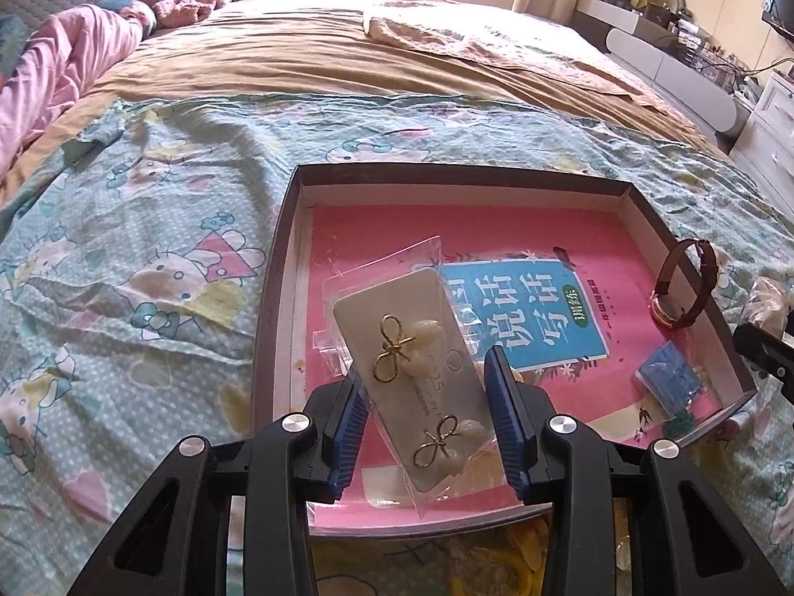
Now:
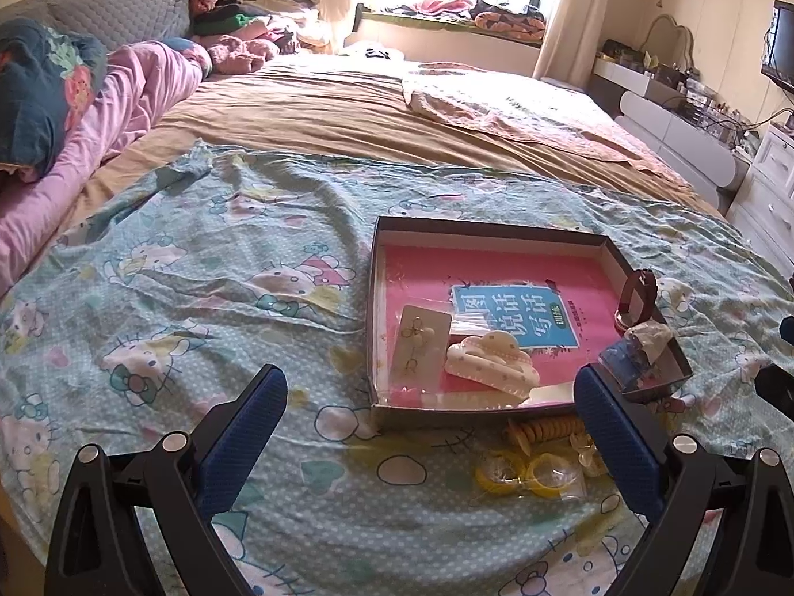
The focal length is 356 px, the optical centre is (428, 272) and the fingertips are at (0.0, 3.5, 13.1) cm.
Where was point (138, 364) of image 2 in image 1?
[13, 420]
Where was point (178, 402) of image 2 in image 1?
[50, 477]
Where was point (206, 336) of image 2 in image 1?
[72, 375]
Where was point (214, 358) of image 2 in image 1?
[79, 412]
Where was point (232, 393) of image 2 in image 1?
[102, 466]
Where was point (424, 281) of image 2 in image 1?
[369, 262]
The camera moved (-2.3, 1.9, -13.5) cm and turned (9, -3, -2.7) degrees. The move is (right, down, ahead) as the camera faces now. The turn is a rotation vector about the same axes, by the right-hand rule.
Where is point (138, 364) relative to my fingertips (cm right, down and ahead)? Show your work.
Same point in image 1: (13, 420)
Lens distortion: too large to triangulate
Depth by eye ~ 21.8 cm
Right of the camera ~ -24.4 cm
Down from the camera ~ 7.7 cm
Offset = (right, down, depth) - fingertips = (-24.4, 7.7, 21.8) - (0.0, 3.5, 13.1) = (-24.4, 4.2, 8.7) cm
Between the fingers? no
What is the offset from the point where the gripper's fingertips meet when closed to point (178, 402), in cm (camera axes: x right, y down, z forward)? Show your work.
Same point in image 1: (50, 477)
Lens distortion: too large to triangulate
Depth by eye ~ 20.9 cm
Right of the camera ~ -19.1 cm
Down from the camera ~ 9.9 cm
Offset = (right, down, depth) - fingertips = (-19.1, 9.9, 20.9) - (0.0, 3.5, 13.1) = (-19.1, 6.4, 7.8) cm
Between the fingers? no
